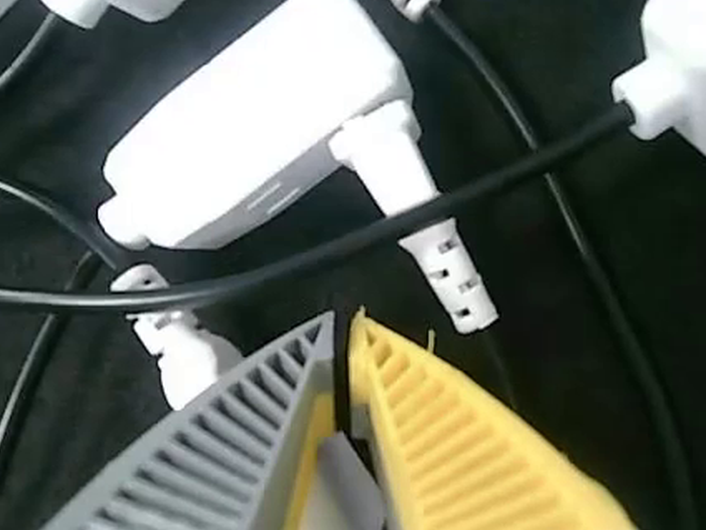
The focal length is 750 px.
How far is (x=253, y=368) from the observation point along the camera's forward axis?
0.360 feet

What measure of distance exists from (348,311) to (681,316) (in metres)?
0.06

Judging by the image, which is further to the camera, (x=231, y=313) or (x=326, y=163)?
(x=231, y=313)

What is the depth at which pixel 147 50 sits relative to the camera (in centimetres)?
15.0

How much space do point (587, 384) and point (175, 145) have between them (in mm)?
79

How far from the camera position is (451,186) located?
0.445 feet

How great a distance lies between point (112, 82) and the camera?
0.495ft

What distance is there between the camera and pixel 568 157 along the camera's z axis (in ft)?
0.37

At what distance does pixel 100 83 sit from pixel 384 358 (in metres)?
0.08

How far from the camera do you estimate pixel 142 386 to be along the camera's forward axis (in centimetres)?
14.7

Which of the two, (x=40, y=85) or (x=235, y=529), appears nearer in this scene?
(x=235, y=529)

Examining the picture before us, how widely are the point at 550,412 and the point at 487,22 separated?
71 millimetres

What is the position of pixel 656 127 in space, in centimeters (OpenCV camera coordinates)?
(4.6, -2.1, 11.2)

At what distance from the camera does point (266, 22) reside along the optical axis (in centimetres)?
11.6

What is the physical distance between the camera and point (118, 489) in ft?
0.29

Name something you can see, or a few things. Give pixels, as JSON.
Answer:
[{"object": "crossing cord", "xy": [283, 271]}]

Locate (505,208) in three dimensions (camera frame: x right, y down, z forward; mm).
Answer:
(27, -10, 134)

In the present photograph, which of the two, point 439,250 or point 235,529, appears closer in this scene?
point 235,529
